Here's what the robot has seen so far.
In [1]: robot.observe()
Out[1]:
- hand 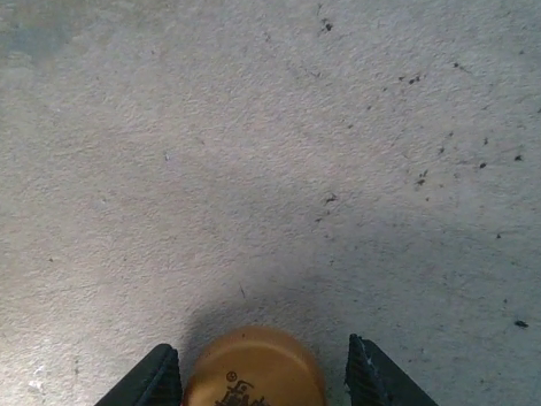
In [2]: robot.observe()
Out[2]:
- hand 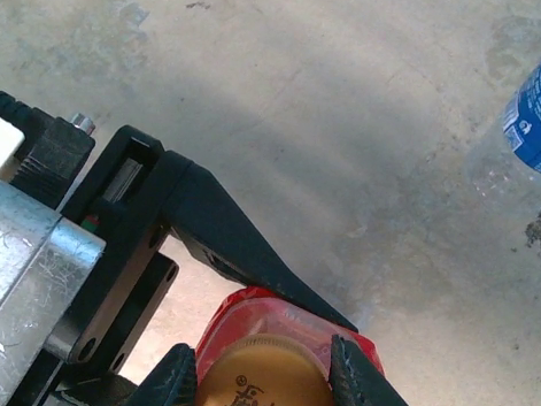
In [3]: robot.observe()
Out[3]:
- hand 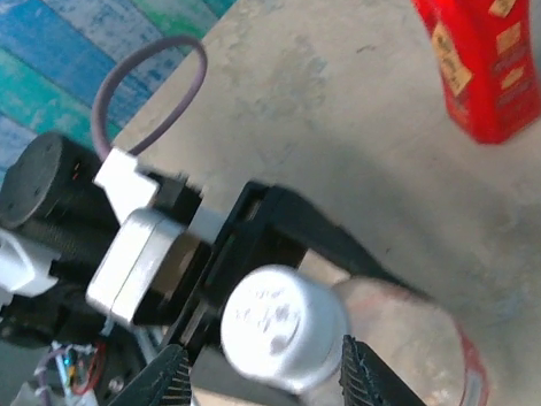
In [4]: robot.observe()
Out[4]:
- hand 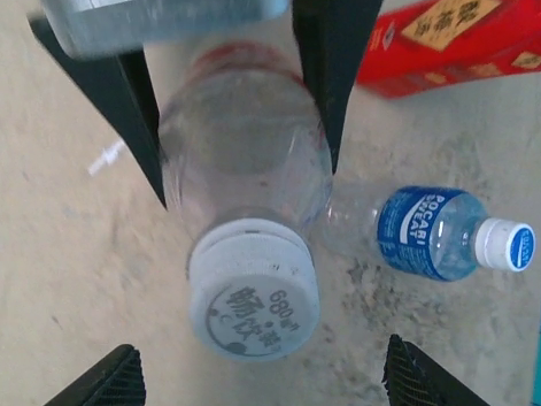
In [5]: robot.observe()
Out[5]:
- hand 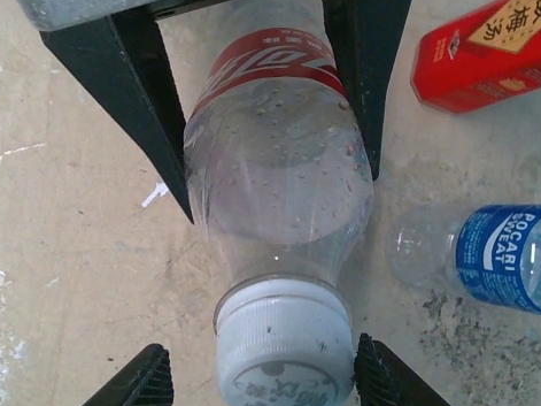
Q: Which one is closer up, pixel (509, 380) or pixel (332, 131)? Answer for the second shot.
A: pixel (509, 380)
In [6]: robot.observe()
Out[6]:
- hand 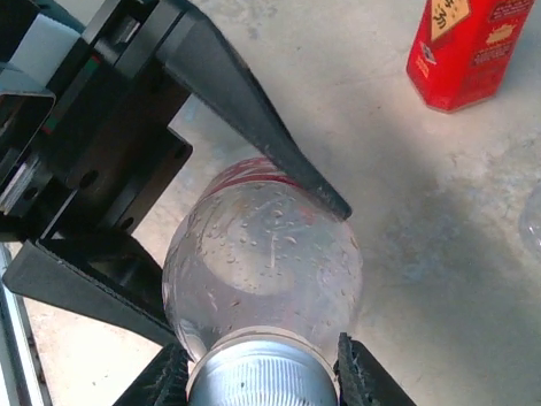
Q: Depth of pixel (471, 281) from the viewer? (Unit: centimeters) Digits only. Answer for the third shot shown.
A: 34.3
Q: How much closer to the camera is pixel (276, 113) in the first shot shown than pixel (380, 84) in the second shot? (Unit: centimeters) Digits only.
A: 25.8
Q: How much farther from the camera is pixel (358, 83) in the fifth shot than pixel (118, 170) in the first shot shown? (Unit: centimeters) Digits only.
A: 3.2
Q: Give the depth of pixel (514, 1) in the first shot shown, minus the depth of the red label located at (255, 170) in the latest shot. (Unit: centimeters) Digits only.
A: -5.5
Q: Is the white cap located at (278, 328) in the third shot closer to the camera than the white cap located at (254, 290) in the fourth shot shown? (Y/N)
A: N
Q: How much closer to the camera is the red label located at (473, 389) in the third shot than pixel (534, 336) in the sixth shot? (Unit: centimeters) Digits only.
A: 8.4
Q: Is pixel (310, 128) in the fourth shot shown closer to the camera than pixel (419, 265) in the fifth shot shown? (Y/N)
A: Y
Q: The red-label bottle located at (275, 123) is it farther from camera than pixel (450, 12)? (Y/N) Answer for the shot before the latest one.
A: N
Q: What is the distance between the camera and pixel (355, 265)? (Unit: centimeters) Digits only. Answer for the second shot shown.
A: 32.0
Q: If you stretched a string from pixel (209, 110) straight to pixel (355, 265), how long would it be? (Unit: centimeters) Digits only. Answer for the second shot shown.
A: 16.8
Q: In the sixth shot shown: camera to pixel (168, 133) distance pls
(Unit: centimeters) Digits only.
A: 18.3
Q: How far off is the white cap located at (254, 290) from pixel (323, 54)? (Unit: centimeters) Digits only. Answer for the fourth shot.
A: 8.5
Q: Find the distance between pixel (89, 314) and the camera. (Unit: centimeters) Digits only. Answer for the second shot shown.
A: 13.2
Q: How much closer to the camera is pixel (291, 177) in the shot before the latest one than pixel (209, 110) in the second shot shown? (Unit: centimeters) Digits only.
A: 24.4
